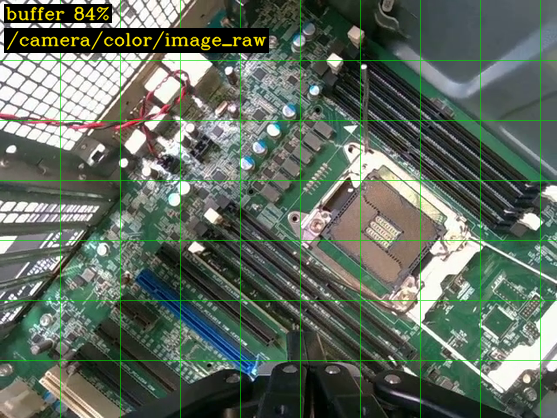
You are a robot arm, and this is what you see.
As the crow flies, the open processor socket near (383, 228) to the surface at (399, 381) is 13 centimetres.
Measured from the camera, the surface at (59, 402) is 21 centimetres away.
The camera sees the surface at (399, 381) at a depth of 10 centimetres.
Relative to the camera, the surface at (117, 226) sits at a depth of 22 centimetres.
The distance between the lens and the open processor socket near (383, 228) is 22 centimetres.
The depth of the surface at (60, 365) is 21 centimetres.
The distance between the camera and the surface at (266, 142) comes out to 22 centimetres.
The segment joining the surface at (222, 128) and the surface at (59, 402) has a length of 20 centimetres.
